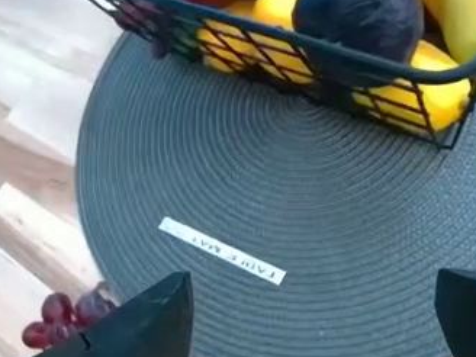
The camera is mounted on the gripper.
[request] how far is the yellow lemon at <443, 96> in front of gripper along the direction its pointing
[millimetres] No need to be exact.
[reply] 146 mm.
[request] Hey, is the hand aimed at the yellow lemon at <443, 96> to within about 40 mm?
[reply] No.
